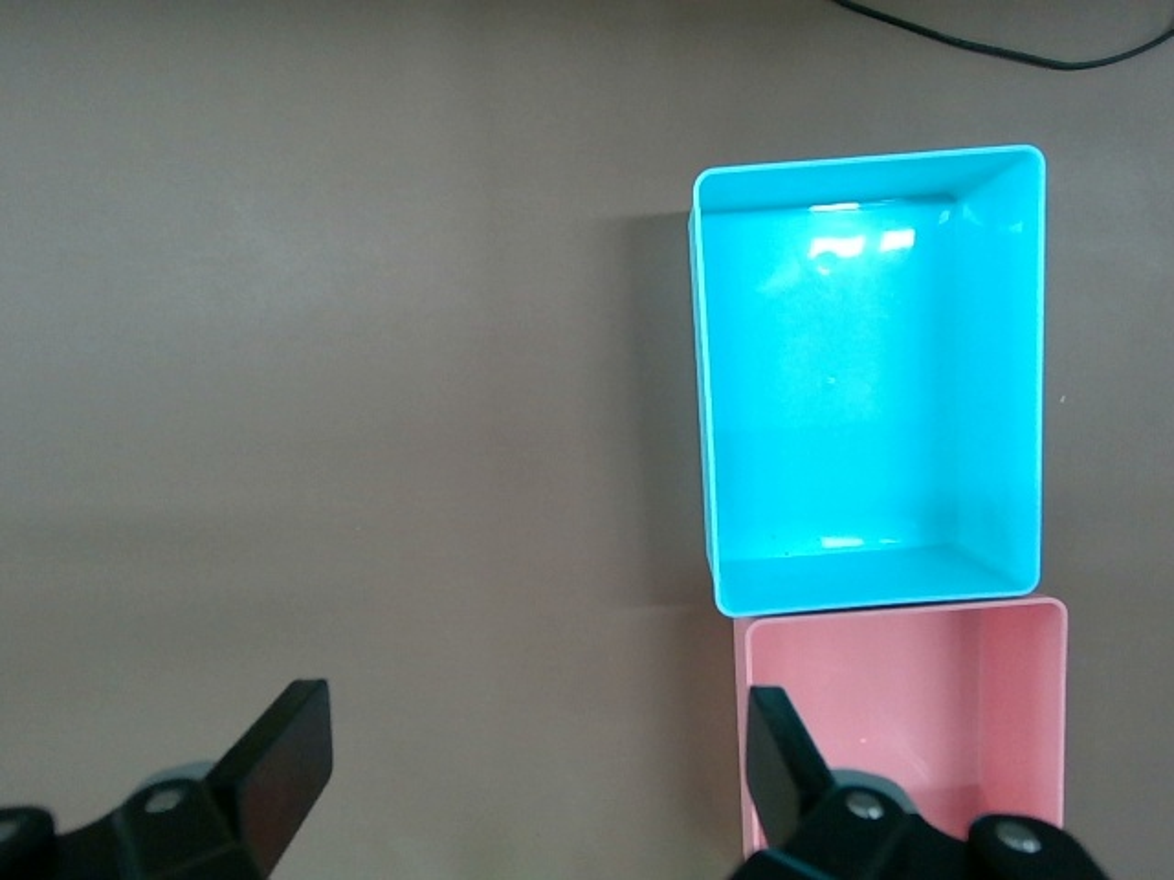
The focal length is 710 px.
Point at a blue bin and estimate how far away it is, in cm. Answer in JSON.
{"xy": [870, 288], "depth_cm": 58.8}
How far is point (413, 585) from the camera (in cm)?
62.4
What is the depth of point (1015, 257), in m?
0.512
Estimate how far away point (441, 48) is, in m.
0.568
